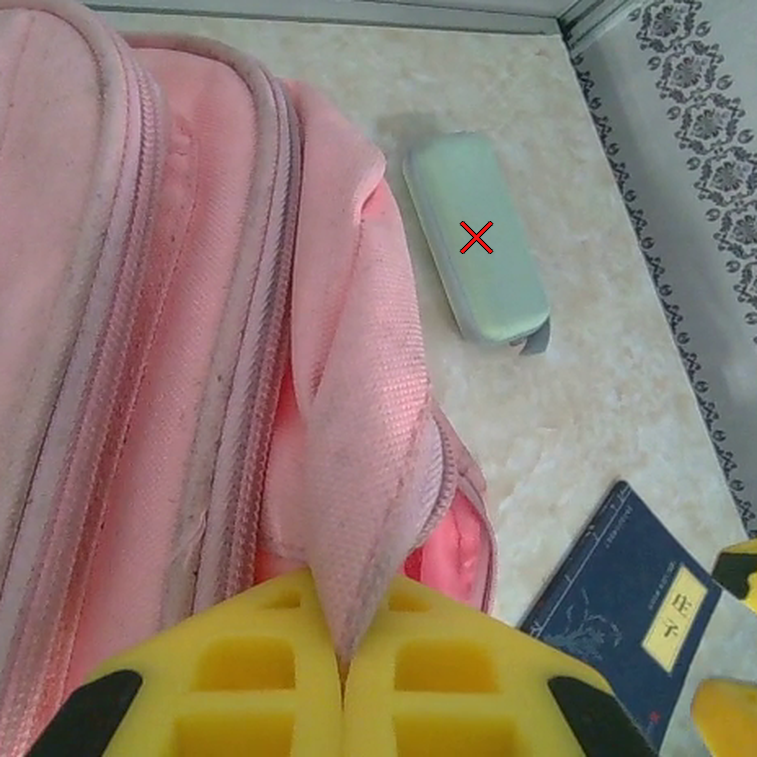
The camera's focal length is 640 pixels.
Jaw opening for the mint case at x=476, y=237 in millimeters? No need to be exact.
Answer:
77mm.
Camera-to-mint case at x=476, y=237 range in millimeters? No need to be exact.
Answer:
502mm.
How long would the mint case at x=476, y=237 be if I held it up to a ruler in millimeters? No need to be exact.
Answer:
176mm.
